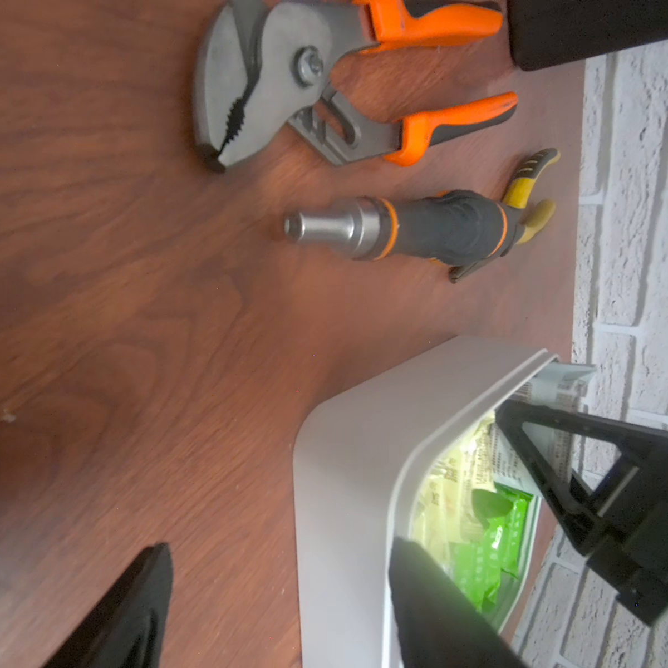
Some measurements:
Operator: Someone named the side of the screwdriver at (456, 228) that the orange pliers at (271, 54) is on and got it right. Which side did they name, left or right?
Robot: left
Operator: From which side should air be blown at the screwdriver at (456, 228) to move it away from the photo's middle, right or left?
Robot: left
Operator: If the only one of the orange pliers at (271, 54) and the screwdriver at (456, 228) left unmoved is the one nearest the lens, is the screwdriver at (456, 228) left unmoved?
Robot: no
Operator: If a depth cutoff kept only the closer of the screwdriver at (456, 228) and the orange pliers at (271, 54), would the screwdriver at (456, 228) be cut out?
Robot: yes
